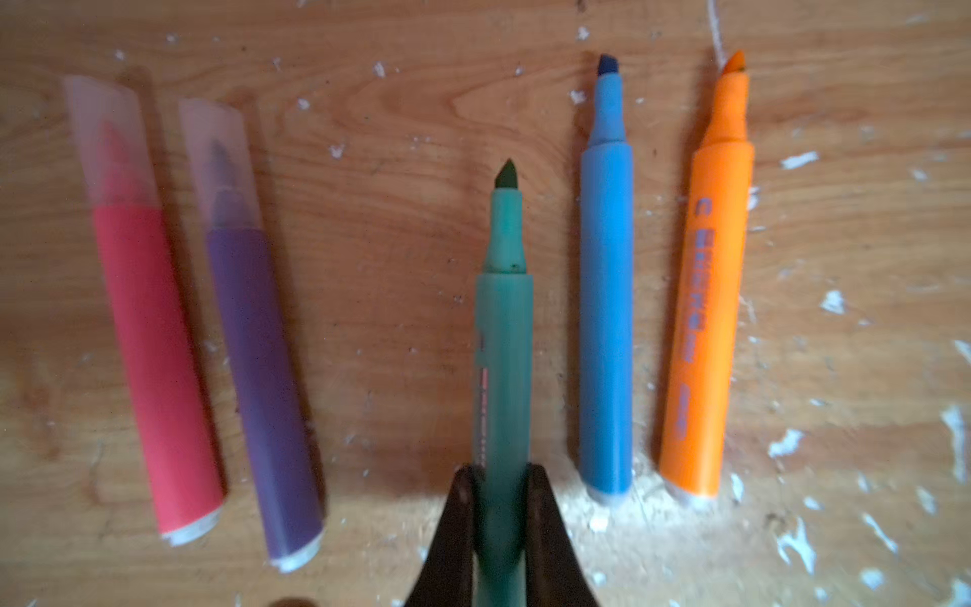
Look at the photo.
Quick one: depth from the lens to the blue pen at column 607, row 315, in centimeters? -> 9.9cm
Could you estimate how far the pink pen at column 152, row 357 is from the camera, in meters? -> 0.104m
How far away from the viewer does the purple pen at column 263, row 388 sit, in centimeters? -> 10.4cm
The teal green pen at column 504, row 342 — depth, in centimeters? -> 8.1cm
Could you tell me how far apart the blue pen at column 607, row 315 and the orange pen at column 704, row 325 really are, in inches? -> 1.1in
